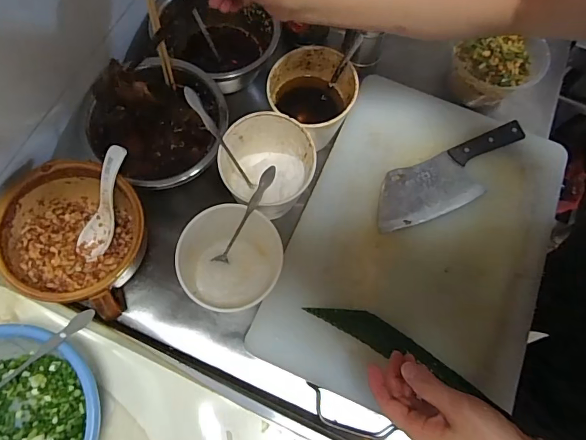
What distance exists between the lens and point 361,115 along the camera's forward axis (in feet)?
1.929

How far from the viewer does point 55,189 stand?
47.3cm

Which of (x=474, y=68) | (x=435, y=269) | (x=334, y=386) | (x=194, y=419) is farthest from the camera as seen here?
(x=474, y=68)

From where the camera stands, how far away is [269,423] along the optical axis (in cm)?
41.8

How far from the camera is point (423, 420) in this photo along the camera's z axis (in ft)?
1.121

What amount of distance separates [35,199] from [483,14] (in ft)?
1.648

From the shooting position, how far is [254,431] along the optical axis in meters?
0.416

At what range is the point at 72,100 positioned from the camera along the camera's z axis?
1.618ft

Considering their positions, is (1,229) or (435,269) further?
(435,269)

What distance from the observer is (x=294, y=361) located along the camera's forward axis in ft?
1.570

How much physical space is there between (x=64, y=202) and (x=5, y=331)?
0.551ft

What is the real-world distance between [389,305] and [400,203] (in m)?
0.138

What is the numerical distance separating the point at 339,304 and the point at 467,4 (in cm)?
33.5

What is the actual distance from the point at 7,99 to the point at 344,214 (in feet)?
1.286

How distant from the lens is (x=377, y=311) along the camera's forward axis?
0.489 meters

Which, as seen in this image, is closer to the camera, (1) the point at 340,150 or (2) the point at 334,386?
(2) the point at 334,386

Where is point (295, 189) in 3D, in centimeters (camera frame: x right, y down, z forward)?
(0.4, -3.8, 51.1)

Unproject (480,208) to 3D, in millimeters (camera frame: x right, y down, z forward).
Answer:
(250, -16, 549)

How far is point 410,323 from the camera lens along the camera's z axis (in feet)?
1.595

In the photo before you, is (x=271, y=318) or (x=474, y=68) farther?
(x=474, y=68)

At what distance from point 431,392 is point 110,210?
386mm

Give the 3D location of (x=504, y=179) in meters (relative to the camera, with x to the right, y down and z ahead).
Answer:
(0.288, -0.055, 0.561)

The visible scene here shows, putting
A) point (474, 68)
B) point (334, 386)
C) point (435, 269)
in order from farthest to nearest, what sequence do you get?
point (474, 68) → point (435, 269) → point (334, 386)
